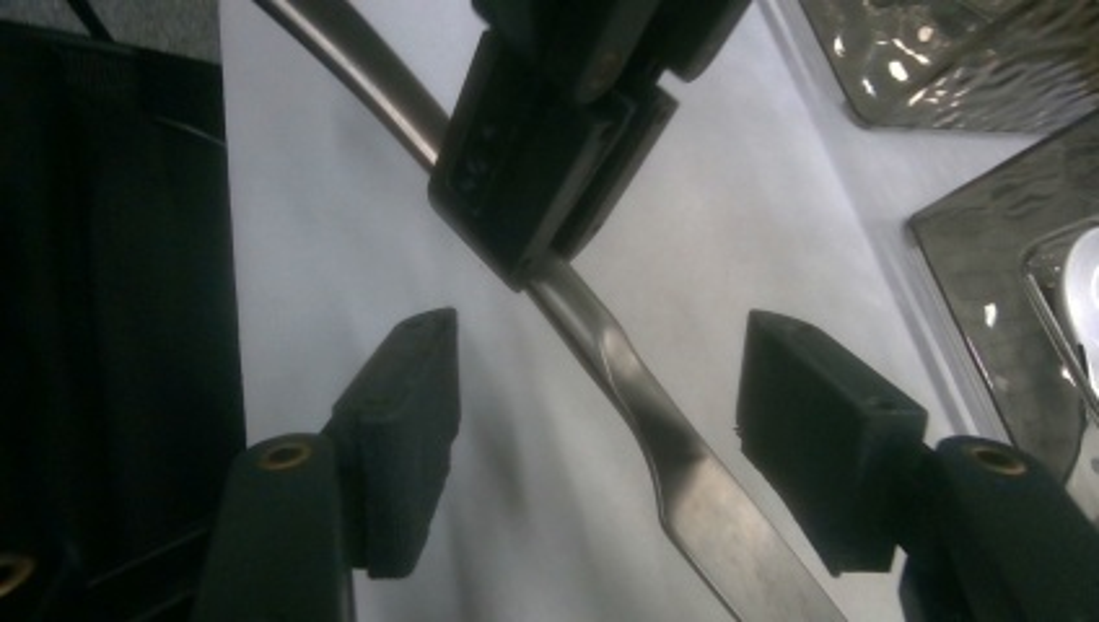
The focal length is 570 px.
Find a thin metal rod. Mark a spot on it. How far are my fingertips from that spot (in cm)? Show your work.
Where the fingertips would meet: at (593, 344), depth: about 11.2 cm
Thin metal rod: at (395, 99), depth: about 10.6 cm
Forward = object depth - fingertip depth = 10.6 - 11.2 = -0.6 cm
Right of the fingertips: about -3.8 cm
Down from the fingertips: about -4.6 cm
Distance = sqrt(forward^2 + right^2 + down^2) = sqrt((-0.6)^2 + (-3.8)^2 + (-4.6)^2) = 6.0 cm
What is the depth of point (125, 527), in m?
0.15
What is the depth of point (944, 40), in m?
0.21
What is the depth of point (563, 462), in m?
0.14
